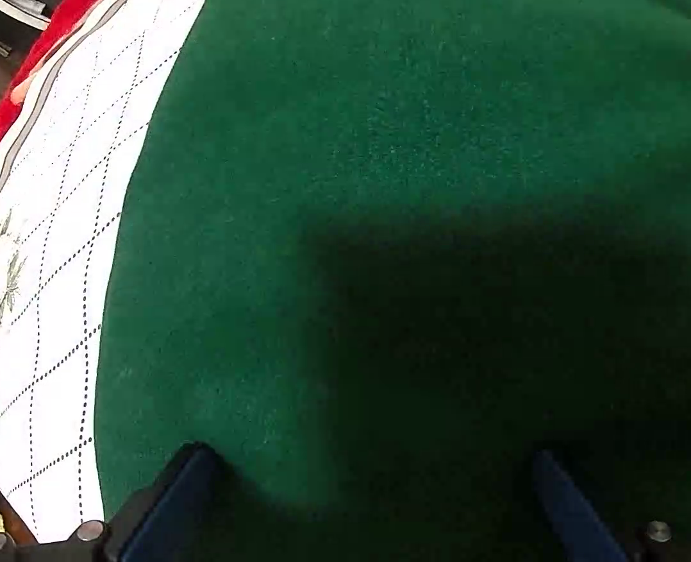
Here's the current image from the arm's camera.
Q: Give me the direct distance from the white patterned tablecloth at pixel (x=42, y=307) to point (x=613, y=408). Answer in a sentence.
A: Measured point to point, the white patterned tablecloth at pixel (x=42, y=307) and point (x=613, y=408) are 0.283 metres apart.
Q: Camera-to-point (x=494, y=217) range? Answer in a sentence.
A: The depth of point (x=494, y=217) is 0.100 metres.
